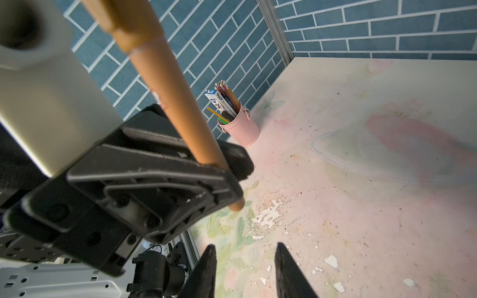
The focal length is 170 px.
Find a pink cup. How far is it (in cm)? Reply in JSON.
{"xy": [242, 128], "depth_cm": 51.7}
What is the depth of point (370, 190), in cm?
32.1
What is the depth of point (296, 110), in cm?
52.5
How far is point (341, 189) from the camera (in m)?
0.35
